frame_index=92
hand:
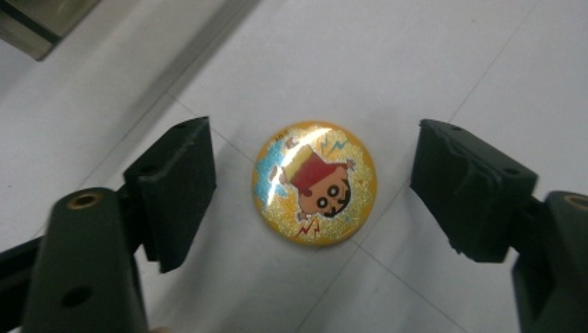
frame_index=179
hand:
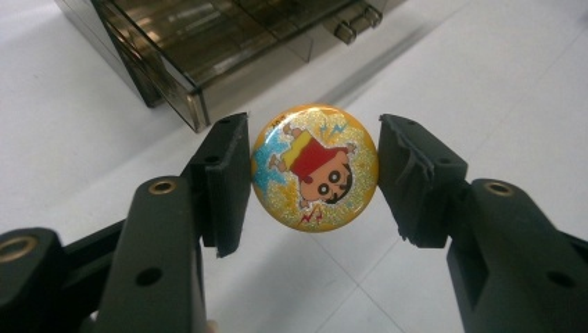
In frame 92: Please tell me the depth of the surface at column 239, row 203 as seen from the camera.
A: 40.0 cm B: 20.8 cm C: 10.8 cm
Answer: C
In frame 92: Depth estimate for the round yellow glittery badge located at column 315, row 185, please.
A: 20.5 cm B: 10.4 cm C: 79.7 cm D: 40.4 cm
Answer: B
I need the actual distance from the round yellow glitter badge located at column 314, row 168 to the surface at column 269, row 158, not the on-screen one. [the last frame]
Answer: 1.6 cm
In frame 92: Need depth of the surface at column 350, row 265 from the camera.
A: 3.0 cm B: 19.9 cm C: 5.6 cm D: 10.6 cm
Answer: D
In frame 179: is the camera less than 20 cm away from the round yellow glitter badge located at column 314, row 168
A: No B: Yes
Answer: B
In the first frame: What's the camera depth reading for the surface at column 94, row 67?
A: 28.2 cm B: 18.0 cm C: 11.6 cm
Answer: C
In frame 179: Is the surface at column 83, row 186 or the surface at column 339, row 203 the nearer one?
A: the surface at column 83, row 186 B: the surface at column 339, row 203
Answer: B
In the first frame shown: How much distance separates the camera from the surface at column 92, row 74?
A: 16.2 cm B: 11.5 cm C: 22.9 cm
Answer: B
